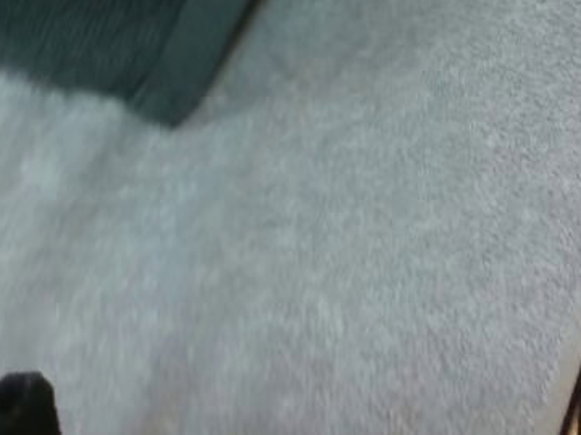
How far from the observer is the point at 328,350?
252 mm

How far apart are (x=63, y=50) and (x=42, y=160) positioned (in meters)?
0.032

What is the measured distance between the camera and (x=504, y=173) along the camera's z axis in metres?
0.260

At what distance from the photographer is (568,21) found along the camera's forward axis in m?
0.268

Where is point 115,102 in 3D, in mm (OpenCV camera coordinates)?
(-49, -32, 275)

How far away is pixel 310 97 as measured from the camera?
10.53 inches

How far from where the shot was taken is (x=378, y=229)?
258mm

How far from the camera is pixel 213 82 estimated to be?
0.272 m

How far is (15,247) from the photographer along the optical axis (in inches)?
10.42

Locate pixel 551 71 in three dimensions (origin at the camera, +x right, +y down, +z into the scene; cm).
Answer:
(7.0, -3.9, 26.5)

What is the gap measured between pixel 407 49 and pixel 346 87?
2.0cm

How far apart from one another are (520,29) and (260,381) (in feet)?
0.386

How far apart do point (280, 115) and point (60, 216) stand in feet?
0.215

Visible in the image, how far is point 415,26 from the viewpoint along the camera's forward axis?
27.0cm

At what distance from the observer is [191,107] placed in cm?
27.1

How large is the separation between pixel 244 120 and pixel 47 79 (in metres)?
0.058

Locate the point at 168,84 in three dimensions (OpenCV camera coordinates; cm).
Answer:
(-3.4, -3.7, 27.2)

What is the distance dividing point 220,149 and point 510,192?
78 mm
